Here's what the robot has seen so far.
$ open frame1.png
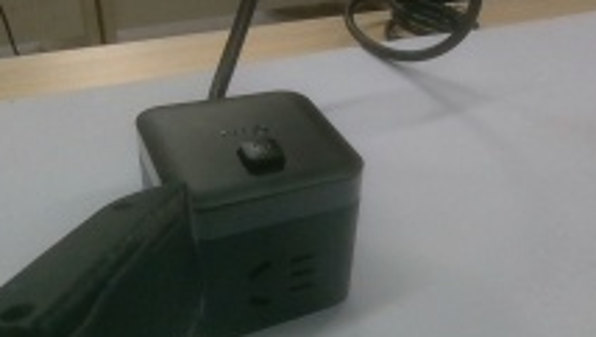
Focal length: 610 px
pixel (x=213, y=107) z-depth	21 cm
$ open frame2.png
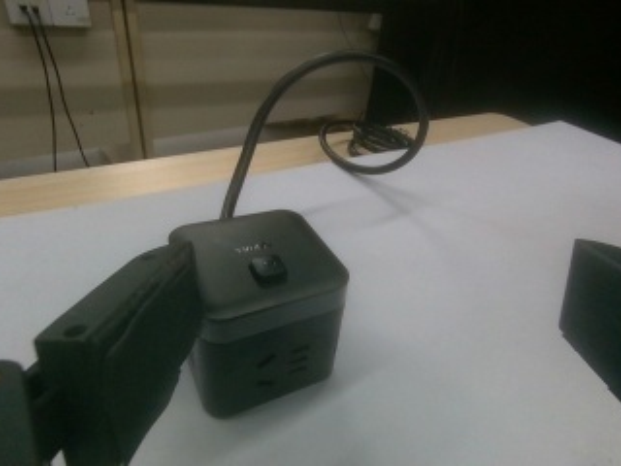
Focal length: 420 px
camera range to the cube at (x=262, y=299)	15 cm
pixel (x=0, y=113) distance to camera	114 cm
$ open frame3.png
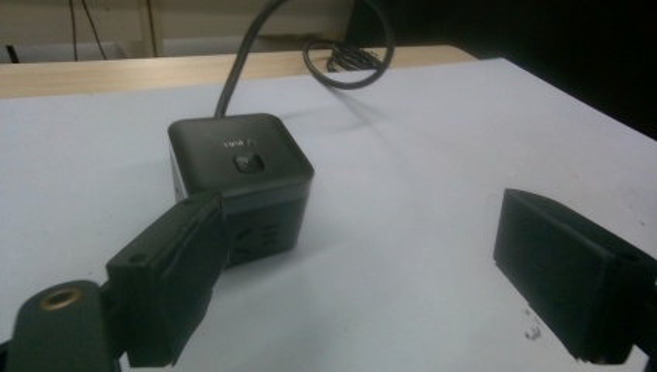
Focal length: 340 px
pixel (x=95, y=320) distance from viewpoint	5 cm
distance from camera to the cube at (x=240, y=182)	15 cm
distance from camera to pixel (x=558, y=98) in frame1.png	36 cm
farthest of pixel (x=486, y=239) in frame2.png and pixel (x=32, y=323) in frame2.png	pixel (x=486, y=239) in frame2.png
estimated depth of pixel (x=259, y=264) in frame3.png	19 cm
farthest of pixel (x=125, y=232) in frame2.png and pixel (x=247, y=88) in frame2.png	pixel (x=247, y=88) in frame2.png
